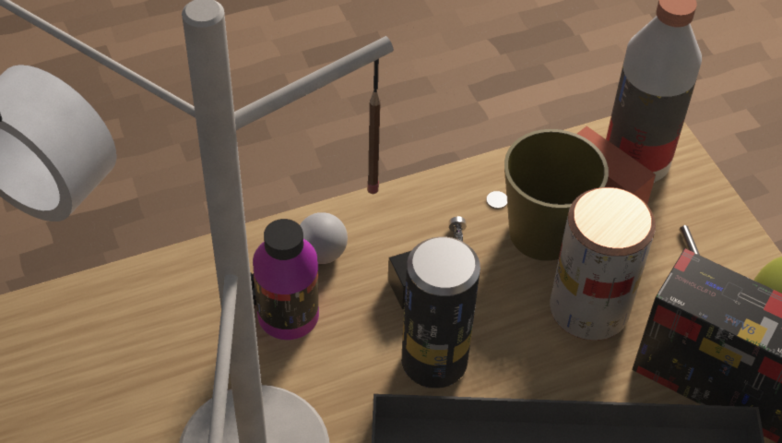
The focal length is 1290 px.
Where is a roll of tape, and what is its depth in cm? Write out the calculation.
Position in the image: (53, 141)
Endpoints: (58, 78), (58, 221)
Size in pixels = 221 − 78 = 143 px
Physical size ≈ 9.7 cm
Depth = focal length × physical size ÷ size in pixels = 1290 × 9.7 ÷ 143 = 87.5 cm
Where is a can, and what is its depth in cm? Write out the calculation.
Position in the image: (439, 311)
Endpoints: (404, 310), (473, 315)
Size in pixels = √((473 − 404)² + (315 − 310)²) = 69 px
Physical size ≈ 5.1 cm
Depth = focal length × physical size ÷ size in pixels = 1290 × 5.1 ÷ 69 = 95.3 cm
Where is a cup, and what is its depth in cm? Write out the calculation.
Position in the image: (550, 180)
Endpoints: (510, 239), (577, 135)
Size in pixels = √((577 − 510)² + (239 − 135)²) = 124 px
Physical size ≈ 10.4 cm
Depth = focal length × physical size ÷ size in pixels = 1290 × 10.4 ÷ 124 = 108.2 cm
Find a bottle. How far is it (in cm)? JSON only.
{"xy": [286, 281], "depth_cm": 98.6}
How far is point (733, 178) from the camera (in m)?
2.14
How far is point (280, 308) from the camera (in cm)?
101.1
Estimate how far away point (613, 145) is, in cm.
112.1
